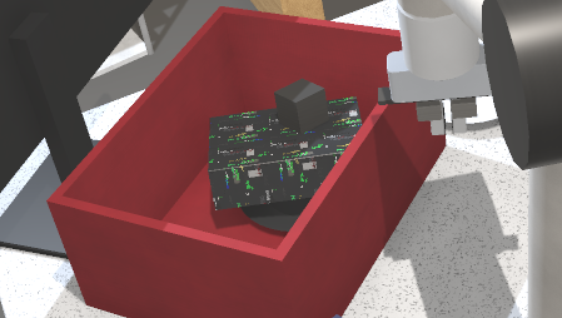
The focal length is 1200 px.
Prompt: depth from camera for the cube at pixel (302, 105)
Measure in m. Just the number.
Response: 1.46

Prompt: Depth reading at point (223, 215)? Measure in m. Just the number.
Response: 1.52

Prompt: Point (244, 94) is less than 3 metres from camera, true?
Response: Yes.

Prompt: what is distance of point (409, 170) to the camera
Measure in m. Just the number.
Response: 1.46

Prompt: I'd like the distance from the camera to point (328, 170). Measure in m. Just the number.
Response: 1.44

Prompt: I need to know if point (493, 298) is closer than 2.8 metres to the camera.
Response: Yes.

